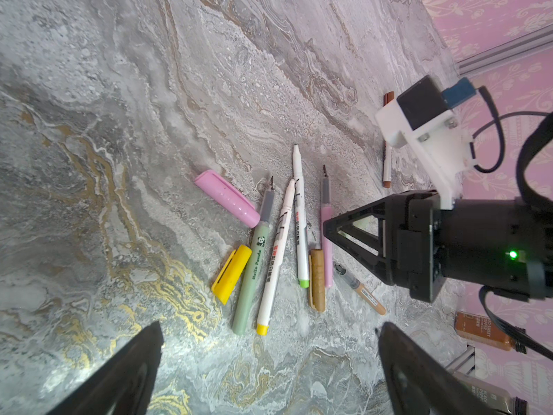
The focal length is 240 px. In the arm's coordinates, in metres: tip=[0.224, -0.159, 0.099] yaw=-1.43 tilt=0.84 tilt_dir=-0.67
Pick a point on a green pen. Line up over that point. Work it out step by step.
Green pen: at (253, 268)
Going straight down, the gripper lands at: (185, 287)
Gap right in the image ≈ 0.049 m
Gap up in the image ≈ 0.007 m
Image right, in the arm's axes = (cos(yaw), sin(yaw)) = (cos(-1.43), sin(-1.43)) = (0.140, -0.990)
Image up, in the arm's axes = (-sin(yaw), cos(yaw)) = (0.990, 0.140)
Move = gap right × image right + gap up × image up = 0.049 × (0.140, -0.990) + 0.007 × (0.990, 0.140) = (0.014, -0.048) m
Target = tip + move = (0.224, -0.159) + (0.014, -0.048) = (0.238, -0.207) m
Length of the move = √(0.014² + (-0.048)²) = 0.050 m
Lined up already (within 0.02 m)? 0.050 ≥ 0.02, so no
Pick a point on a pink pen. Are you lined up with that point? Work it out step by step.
Pink pen: at (325, 211)
Going straight down, the gripper lands at: (185, 287)
Gap right in the image ≈ 0.141 m
Gap up in the image ≈ 0.051 m
Image right, in the arm's axes = (cos(yaw), sin(yaw)) = (cos(-1.43), sin(-1.43)) = (0.140, -0.990)
Image up, in the arm's axes = (-sin(yaw), cos(yaw)) = (0.990, 0.140)
Move = gap right × image right + gap up × image up = 0.141 × (0.140, -0.990) + 0.051 × (0.990, 0.140) = (0.070, -0.132) m
Target = tip + move = (0.224, -0.159) + (0.070, -0.132) = (0.294, -0.291) m
Length of the move = √(0.070² + (-0.132)²) = 0.149 m
Lined up (within 0.02 m)? 0.149 ≥ 0.02, so no
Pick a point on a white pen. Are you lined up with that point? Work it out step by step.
White pen: at (285, 213)
Going straight down, the gripper lands at: (185, 287)
Gap right in the image ≈ 0.088 m
Gap up in the image ≈ 0.049 m
Image right, in the arm's axes = (cos(yaw), sin(yaw)) = (cos(-1.43), sin(-1.43)) = (0.140, -0.990)
Image up, in the arm's axes = (-sin(yaw), cos(yaw)) = (0.990, 0.140)
Move = gap right × image right + gap up × image up = 0.088 × (0.140, -0.990) + 0.049 × (0.990, 0.140) = (0.061, -0.080) m
Target = tip + move = (0.224, -0.159) + (0.061, -0.080) = (0.285, -0.239) m
Length of the move = √(0.061² + (-0.080)²) = 0.101 m
Lined up (within 0.02 m)? 0.101 ≥ 0.02, so no
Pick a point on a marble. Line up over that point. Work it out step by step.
Marble: at (99, 96)
Going straight down, the gripper lands at: (185, 287)
Gap right in the image ≈ -0.053 m
Gap up in the image ≈ 0.113 m
Image right, in the arm's axes = (cos(yaw), sin(yaw)) = (cos(-1.43), sin(-1.43)) = (0.140, -0.990)
Image up, in the arm's axes = (-sin(yaw), cos(yaw)) = (0.990, 0.140)
Move = gap right × image right + gap up × image up = -0.053 × (0.140, -0.990) + 0.113 × (0.990, 0.140) = (0.104, 0.068) m
Target = tip + move = (0.224, -0.159) + (0.104, 0.068) = (0.328, -0.091) m
Length of the move = √(0.104² + 0.068²) = 0.124 m
Lined up already (within 0.02 m)? 0.124 ≥ 0.02, so no
